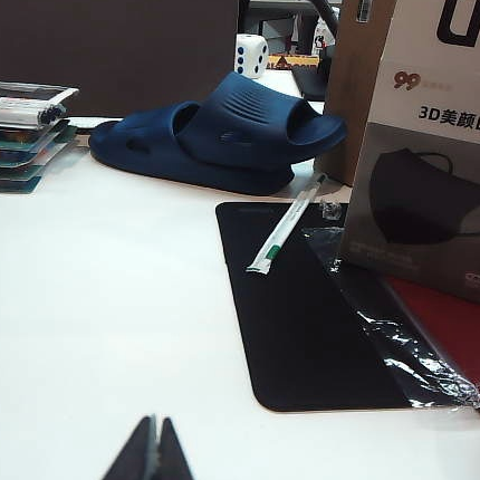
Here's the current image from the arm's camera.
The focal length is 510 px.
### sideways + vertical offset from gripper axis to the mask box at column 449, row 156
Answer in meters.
The gripper should go 0.176 m right and 0.060 m down.

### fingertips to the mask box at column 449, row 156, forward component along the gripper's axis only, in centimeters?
Roughly 27.5 cm ahead of the tips.

